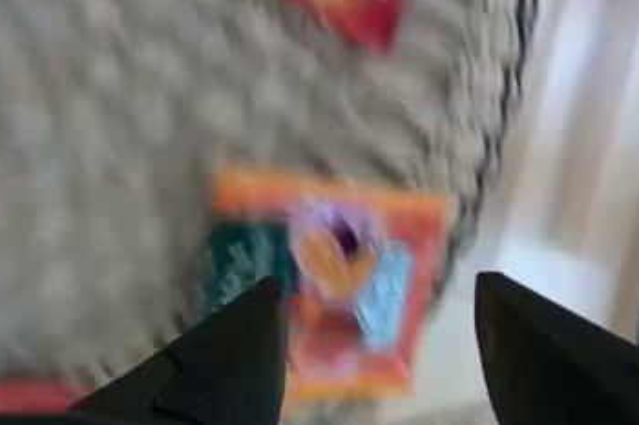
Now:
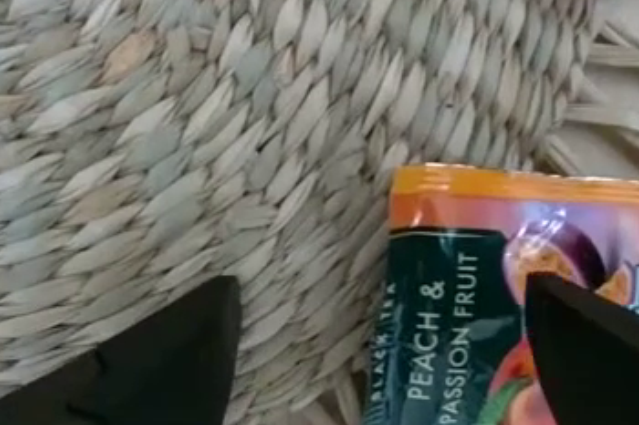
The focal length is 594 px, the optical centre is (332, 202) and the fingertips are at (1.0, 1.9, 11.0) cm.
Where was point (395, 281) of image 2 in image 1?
[217, 247]
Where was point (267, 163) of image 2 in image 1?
[121, 157]
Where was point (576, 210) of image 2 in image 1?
[340, 205]
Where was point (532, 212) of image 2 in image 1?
[311, 206]
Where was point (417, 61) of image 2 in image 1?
[241, 92]
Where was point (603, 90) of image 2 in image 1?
[367, 124]
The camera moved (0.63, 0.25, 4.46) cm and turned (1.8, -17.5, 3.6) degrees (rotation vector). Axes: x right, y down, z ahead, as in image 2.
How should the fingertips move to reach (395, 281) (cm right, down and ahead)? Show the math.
Match in image 1: (217, 247)
Lens distortion: small, but the parallax is too slight for a reliable depth
Depth by eye ≈ 10.7 cm
Right of the camera = (x − centre x) × depth / focal length = (395 − 332) × 10.7 / 594 = 1.1 cm
Down from the camera = (y − centre y) × depth / focal length = (281 − 202) × 10.7 / 594 = 1.4 cm
From the fingertips = (right, down, depth) − fingertips = (1.1, 1.4, 10.7) − (1.0, 1.9, 11.0) = (0.1, -0.5, -0.3) cm
Between the fingers? yes
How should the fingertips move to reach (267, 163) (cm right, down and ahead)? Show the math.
Match in image 1: (121, 157)
Lens distortion: small
With the camera's turn undone = (121, 157) rotated by (-1.8, 17.5, -3.6) degrees = (309, 185)
Shift in x = 309 − 267 = 42 px
Pixels from centre = 309 − 332 = -23 px
Depth = (focal length × move right − pixels from centre × move ahead) / shift = (594 × 0.63 − (-23) × 4.46) / 42 = (374.22 − (-102.58)) / 42 = 476.8 / 42 = 11.4 cm
Right of the camera = (x − centre x) × depth / focal length = (267 − 332) × 11.4 / 594 = -1.2 cm
Down from the camera = (y − centre y) × depth / focal length = (163 − 202) × 11.4 / 594 = -0.7 cm
From the fingertips = (right, down, depth) − fingertips = (-1.2, -0.7, 11.4) − (1.0, 1.9, 11.0) = (-2.2, -2.6, 0.4) cm
Between the fingers? no
